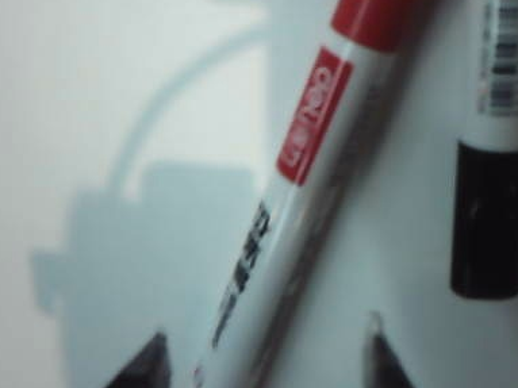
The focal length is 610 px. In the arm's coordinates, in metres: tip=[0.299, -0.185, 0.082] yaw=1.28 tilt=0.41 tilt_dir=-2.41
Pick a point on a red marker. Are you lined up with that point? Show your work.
Red marker: pixel (329, 126)
Going straight down, the gripper lands at: (364, 218)
Gap right in the image ≈ -0.005 m
Gap up in the image ≈ 0.026 m
Image right, in the arm's axes = (cos(yaw), sin(yaw)) = (cos(1.28), sin(1.28)) = (0.287, 0.958)
Image up, in the arm's axes = (-sin(yaw), cos(yaw)) = (-0.958, 0.287)
Move = gap right × image right + gap up × image up = -0.005 × (0.287, 0.958) + 0.026 × (-0.958, 0.287) = (-0.026, 0.003) m
New position = tip + move = (0.299, -0.185) + (-0.026, 0.003) = (0.273, -0.182) m
Length of the move = √((-0.026)² + 0.003²) = 0.026 m
Lined up (within 0.02 m)? 0.026 ≥ 0.02, so no
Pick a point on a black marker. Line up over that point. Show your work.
Black marker: pixel (498, 57)
Going straight down, the gripper lands at: (364, 218)
Gap right in the image ≈ 0.026 m
Gap up in the image ≈ 0.042 m
Image right, in the arm's axes = (cos(yaw), sin(yaw)) = (cos(1.28), sin(1.28)) = (0.287, 0.958)
Image up, in the arm's axes = (-sin(yaw), cos(yaw)) = (-0.958, 0.287)
Move = gap right × image right + gap up × image up = 0.026 × (0.287, 0.958) + 0.042 × (-0.958, 0.287) = (-0.033, 0.037) m
New position = tip + move = (0.299, -0.185) + (-0.033, 0.037) = (0.266, -0.148) m
Length of the move = √((-0.033)² + 0.037²) = 0.050 m
Lined up already (within 0.02 m)? 0.050 ≥ 0.02, so no
